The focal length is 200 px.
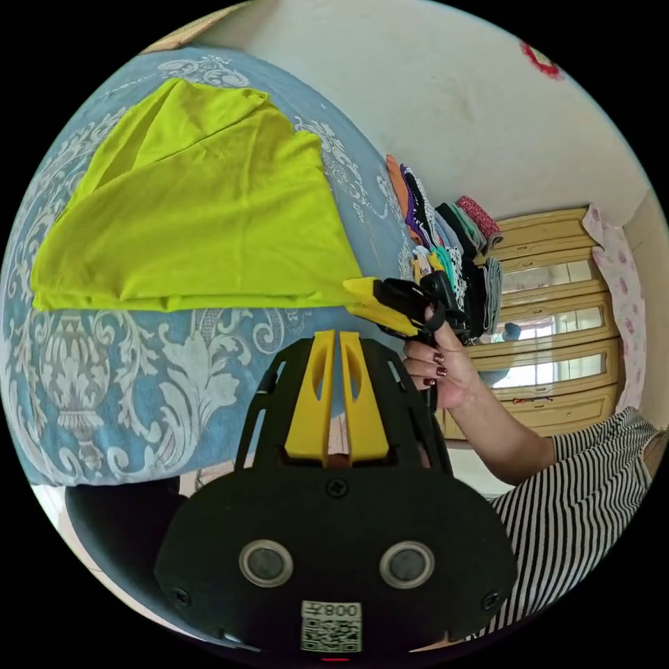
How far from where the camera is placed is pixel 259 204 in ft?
0.62

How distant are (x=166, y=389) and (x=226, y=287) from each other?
0.347 ft

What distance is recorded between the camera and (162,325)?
126 mm

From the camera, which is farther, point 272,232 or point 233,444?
point 272,232

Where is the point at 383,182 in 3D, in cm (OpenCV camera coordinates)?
(20.5, -67.8, 66.3)

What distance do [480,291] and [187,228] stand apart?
51.53 inches

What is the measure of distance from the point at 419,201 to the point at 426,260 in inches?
13.03

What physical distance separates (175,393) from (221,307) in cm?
9.2

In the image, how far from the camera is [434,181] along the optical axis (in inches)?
36.53

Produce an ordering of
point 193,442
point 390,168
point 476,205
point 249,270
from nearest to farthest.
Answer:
point 193,442, point 249,270, point 390,168, point 476,205

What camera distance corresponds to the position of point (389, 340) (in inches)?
16.87

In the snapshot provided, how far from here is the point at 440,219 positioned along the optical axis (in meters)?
1.05

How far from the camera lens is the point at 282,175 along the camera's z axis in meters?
0.22

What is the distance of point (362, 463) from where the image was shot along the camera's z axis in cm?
6.1

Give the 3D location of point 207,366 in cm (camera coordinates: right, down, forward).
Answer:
(-11.6, 2.4, 15.3)

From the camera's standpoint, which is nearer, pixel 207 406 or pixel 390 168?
pixel 207 406

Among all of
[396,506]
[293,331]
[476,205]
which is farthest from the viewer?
[476,205]

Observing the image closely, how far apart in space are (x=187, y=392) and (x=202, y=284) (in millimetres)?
95

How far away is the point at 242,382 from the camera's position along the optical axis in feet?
0.58

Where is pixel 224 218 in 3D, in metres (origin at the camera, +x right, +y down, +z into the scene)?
(-0.113, -0.123, 0.156)

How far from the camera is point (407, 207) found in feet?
2.47

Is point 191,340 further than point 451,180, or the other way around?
point 451,180

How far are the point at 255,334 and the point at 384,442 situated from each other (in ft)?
0.58
